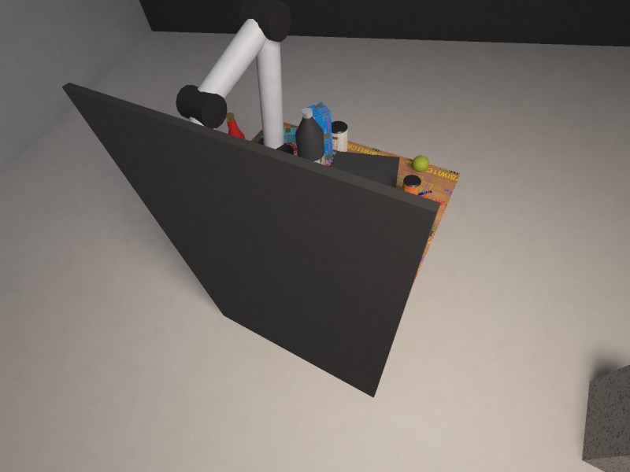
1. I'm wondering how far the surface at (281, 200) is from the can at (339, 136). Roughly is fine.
roughly 687 mm
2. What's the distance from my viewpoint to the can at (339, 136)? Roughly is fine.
roughly 1262 mm
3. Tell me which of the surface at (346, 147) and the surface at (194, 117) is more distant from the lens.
the surface at (346, 147)
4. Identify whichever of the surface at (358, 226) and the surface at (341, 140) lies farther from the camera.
the surface at (341, 140)
